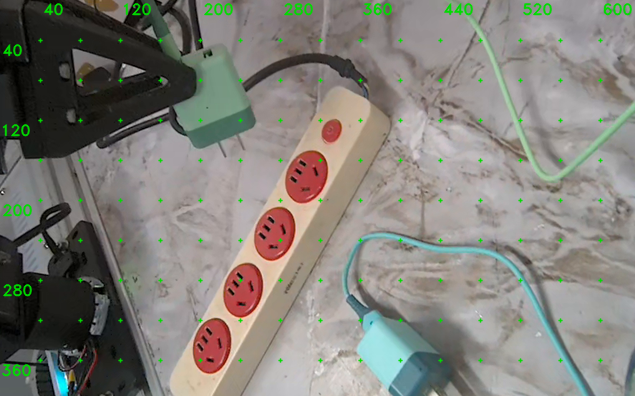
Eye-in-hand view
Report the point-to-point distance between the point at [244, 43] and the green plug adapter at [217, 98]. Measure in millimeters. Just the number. 203
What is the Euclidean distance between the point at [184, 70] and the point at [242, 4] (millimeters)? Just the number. 243
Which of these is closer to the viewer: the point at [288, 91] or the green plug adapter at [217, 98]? green plug adapter at [217, 98]
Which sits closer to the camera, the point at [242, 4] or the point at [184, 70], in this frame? point at [184, 70]
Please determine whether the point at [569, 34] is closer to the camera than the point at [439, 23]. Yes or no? yes
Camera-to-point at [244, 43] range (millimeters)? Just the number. 481
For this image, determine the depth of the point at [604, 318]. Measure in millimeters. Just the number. 235
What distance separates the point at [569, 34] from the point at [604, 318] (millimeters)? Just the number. 165
